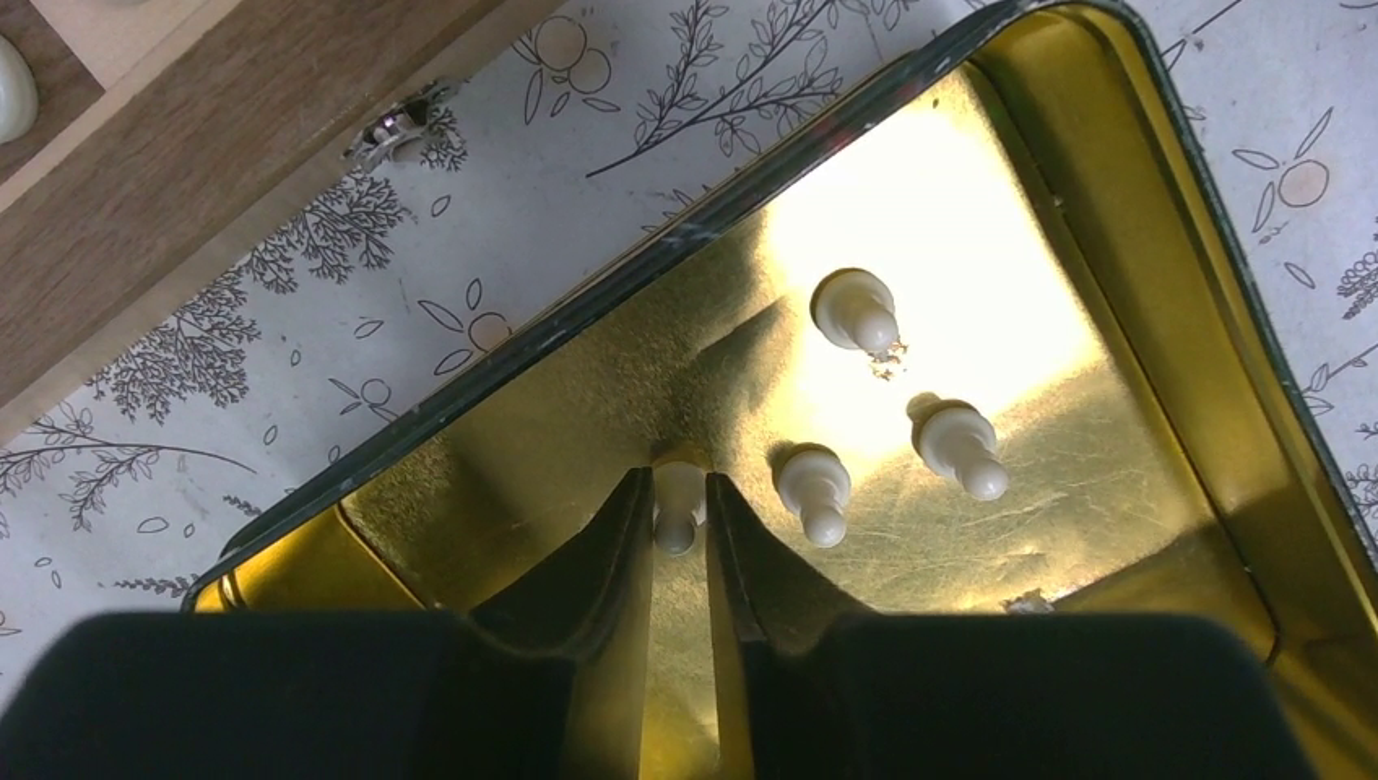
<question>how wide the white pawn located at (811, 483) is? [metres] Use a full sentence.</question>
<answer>The real width of the white pawn located at (811, 483) is roughly 0.015 metres.</answer>
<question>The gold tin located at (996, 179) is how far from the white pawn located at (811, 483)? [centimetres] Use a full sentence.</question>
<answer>From the white pawn located at (811, 483) to the gold tin located at (996, 179) it is 7.2 centimetres.</answer>
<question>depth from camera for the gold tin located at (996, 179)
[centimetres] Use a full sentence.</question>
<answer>The distance between the lens and the gold tin located at (996, 179) is 13.7 centimetres.</answer>
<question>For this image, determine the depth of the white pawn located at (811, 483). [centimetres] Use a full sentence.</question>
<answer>In this image, the depth of the white pawn located at (811, 483) is roughly 15.1 centimetres.</answer>
